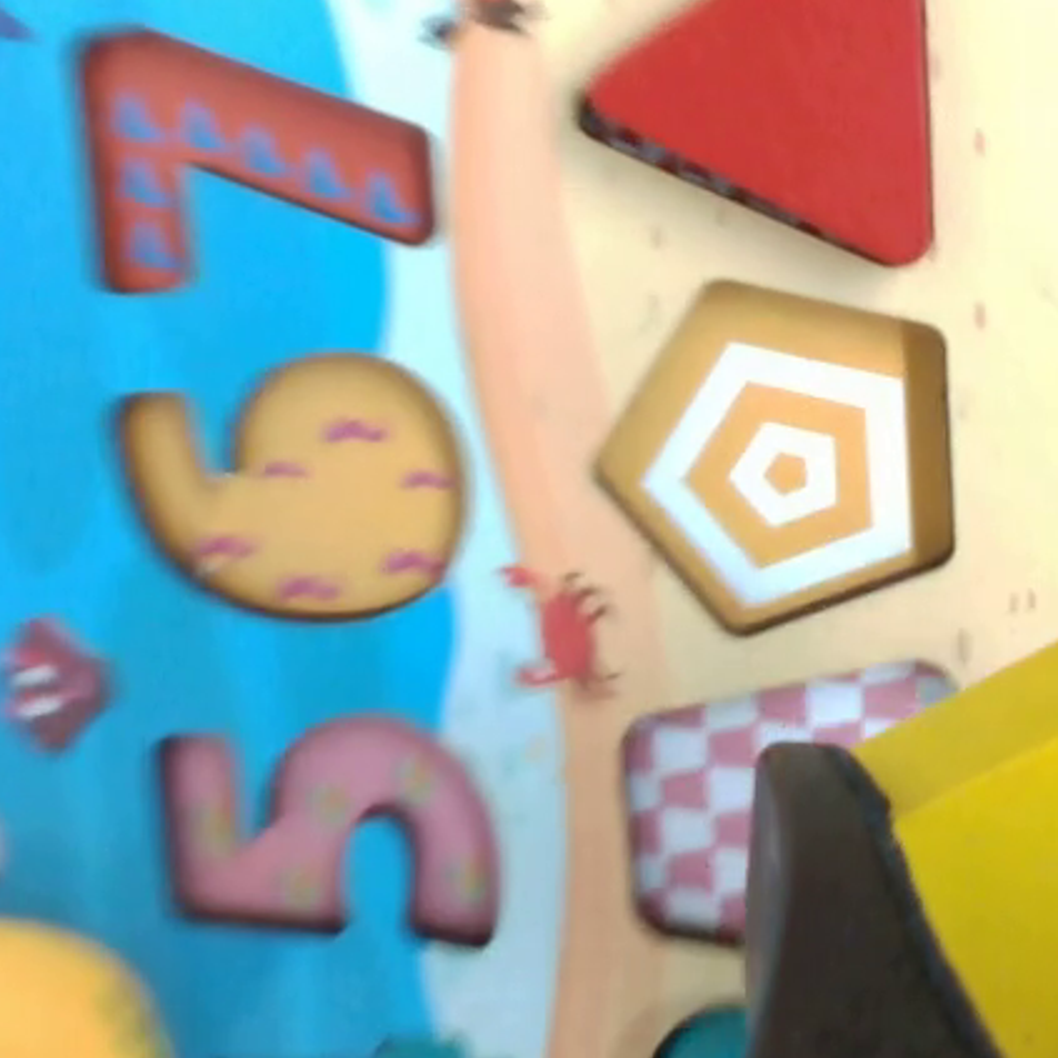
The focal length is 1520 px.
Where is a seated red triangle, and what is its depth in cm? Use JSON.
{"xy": [781, 93], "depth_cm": 14.1}
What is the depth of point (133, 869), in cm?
17.1
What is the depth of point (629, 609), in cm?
15.6
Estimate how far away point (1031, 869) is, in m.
0.103
